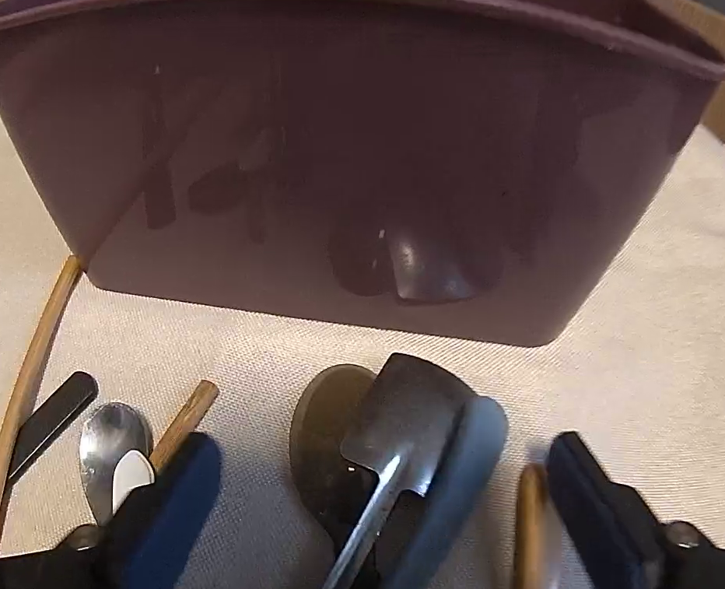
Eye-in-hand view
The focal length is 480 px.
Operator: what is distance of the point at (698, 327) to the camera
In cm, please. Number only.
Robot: 14.7
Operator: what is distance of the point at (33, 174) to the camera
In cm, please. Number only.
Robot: 11.3
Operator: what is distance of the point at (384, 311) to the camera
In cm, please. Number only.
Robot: 14.1
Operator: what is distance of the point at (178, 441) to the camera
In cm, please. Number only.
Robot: 12.0
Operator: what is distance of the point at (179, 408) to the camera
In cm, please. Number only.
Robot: 13.0
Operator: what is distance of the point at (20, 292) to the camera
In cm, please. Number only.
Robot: 15.3
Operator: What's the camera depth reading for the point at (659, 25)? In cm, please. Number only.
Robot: 9.0
